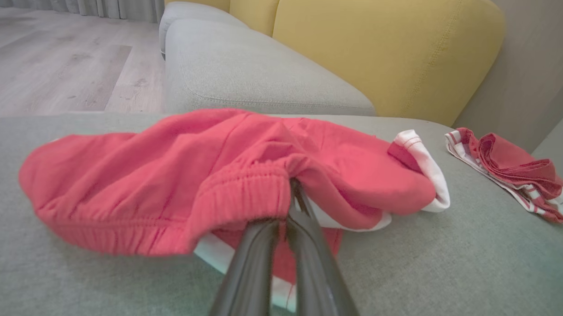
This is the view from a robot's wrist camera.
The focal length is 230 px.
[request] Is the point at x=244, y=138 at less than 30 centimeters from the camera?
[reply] yes
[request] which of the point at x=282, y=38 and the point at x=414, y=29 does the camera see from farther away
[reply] point at x=282, y=38
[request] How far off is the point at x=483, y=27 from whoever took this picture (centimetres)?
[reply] 57.4
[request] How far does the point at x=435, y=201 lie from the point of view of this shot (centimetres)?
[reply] 19.0
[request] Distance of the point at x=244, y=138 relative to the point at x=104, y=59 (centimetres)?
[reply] 183.6
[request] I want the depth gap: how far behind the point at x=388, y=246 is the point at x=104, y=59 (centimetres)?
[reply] 126.1
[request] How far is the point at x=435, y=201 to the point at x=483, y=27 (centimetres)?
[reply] 67.5
